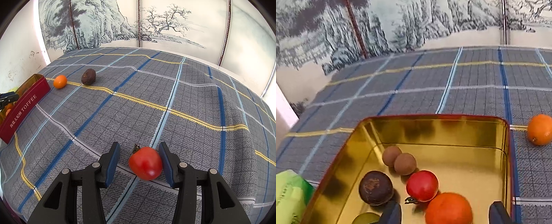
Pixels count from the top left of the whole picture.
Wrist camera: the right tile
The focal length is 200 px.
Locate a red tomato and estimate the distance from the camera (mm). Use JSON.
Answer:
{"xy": [422, 185], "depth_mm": 173}

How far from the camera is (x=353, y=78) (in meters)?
0.534

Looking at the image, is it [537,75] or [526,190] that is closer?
[526,190]

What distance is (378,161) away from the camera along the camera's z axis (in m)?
0.249

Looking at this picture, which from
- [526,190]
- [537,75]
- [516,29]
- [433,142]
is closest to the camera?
[526,190]

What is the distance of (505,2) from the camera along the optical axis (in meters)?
0.533

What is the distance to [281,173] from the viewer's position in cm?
20.4

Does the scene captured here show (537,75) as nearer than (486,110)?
No

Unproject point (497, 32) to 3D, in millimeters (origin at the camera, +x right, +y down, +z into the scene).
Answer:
(264, -282, 598)

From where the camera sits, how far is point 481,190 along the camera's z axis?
0.584ft

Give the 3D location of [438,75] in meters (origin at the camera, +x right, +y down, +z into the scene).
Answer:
(0.048, -0.075, 0.405)

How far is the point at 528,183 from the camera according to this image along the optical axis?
0.169m

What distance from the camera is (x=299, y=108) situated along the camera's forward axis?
876 millimetres

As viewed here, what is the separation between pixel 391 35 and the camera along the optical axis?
0.653 metres

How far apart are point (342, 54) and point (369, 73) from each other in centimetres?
26.0

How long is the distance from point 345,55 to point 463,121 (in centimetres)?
63.3

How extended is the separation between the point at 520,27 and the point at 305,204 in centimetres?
72.5

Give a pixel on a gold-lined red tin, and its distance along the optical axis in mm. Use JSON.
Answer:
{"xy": [446, 126], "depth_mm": 213}

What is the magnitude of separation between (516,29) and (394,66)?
1.388ft
